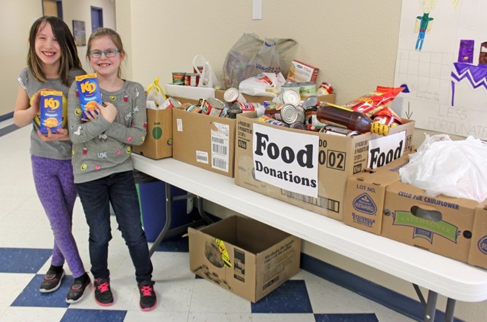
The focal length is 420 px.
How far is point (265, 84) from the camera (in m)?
2.020
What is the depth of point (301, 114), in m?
1.471
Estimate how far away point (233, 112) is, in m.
1.692
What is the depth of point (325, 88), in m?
1.980
